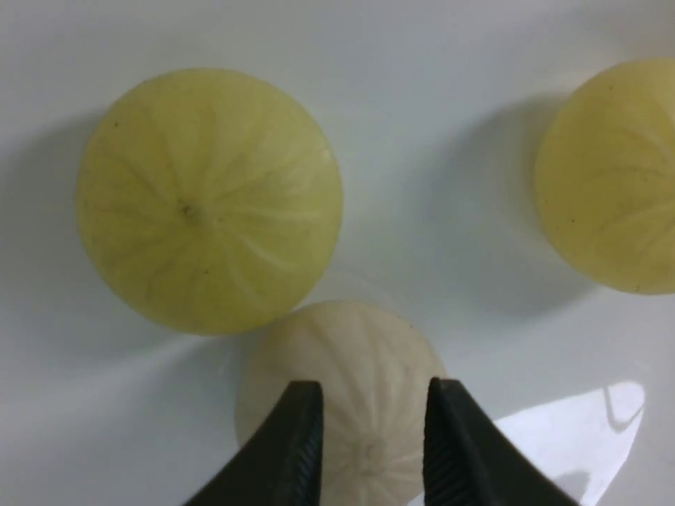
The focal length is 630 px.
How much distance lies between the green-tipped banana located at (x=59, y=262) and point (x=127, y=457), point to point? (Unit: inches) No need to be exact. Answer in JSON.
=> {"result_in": null}
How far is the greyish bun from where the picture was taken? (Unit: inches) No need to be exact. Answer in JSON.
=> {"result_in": 6}
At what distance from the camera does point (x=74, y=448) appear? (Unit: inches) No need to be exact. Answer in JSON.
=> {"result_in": 6}
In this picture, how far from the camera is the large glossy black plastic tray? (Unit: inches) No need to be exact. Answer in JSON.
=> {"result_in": null}
